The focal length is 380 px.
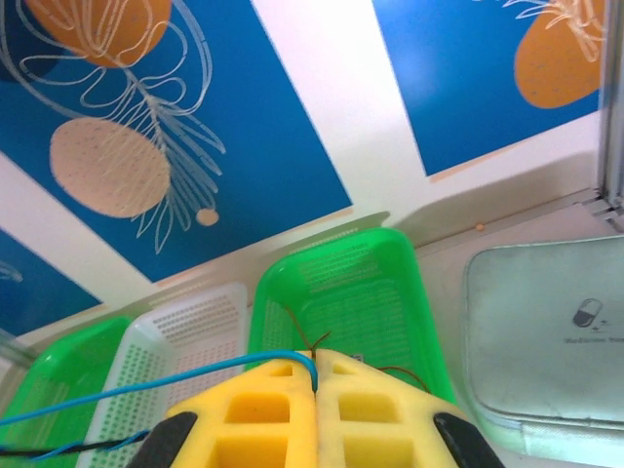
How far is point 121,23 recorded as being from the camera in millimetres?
440

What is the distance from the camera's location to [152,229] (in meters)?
0.649

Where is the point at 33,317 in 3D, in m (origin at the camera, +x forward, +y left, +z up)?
(0.788, 0.574, -0.173)

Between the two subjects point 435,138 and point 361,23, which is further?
point 435,138

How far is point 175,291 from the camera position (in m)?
0.756

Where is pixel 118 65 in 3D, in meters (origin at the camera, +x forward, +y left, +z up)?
(0.470, 0.237, 0.208)

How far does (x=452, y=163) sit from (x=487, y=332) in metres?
0.271

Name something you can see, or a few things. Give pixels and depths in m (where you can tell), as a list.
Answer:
- grey box (546, 331): 0.412 m
- blue cable (146, 386)

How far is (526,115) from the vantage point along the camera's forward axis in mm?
541

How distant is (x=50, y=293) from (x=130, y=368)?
239mm

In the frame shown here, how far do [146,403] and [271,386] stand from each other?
702 millimetres

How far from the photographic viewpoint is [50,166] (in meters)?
0.558

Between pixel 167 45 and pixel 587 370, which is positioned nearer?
pixel 587 370

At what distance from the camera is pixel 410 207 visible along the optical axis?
25.35 inches

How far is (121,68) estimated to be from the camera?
18.61 inches

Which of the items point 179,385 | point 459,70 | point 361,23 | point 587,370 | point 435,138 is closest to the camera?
point 587,370

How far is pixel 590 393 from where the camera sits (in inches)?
14.05

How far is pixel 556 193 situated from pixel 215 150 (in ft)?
1.832
